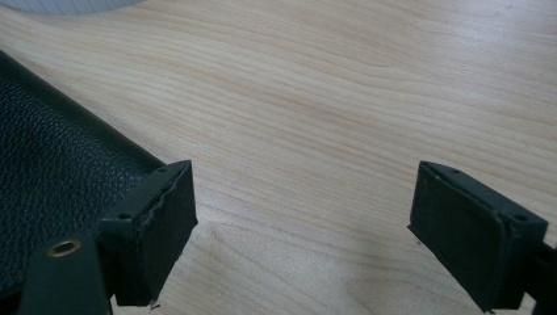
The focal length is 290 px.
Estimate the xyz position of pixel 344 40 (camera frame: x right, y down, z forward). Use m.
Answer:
(0.044, -0.077, 0.187)

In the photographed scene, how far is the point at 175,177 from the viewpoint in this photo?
0.083m

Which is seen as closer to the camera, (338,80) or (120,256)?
(120,256)

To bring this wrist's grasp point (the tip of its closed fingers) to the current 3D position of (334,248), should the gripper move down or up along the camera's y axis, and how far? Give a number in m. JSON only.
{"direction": "down", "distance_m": 0.031}

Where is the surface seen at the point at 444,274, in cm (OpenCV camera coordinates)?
(6.7, 4.7, 11.3)

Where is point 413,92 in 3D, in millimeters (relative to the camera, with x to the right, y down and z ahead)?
(78, -37, 164)

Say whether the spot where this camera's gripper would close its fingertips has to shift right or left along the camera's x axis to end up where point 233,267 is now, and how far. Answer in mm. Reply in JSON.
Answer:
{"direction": "left", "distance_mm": 26}

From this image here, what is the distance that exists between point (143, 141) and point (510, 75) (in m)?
0.217

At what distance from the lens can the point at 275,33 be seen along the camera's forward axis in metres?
0.188

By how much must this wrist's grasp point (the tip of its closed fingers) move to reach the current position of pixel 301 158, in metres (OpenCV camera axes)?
(0.003, -0.006, 0.027)

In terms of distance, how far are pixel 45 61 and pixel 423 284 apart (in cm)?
22.8

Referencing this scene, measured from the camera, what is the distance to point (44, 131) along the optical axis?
0.398 ft

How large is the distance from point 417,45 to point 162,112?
0.165 m

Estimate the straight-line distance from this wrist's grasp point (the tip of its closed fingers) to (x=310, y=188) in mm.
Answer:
21

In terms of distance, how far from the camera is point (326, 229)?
0.121 meters

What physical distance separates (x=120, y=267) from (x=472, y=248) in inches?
3.32

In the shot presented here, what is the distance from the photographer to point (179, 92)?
0.517 feet

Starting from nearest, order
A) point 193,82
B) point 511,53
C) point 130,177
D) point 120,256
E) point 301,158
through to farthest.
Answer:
1. point 120,256
2. point 130,177
3. point 301,158
4. point 193,82
5. point 511,53

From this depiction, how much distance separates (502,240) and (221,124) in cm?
12.1

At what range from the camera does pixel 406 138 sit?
147mm

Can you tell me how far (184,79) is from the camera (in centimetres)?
16.3

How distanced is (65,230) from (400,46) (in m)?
0.199

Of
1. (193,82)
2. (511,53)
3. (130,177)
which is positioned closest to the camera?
(130,177)

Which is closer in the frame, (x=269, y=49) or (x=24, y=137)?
(x=24, y=137)

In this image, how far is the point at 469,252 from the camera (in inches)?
2.82

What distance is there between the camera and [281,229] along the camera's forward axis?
0.121 metres

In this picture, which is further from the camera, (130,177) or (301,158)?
(301,158)
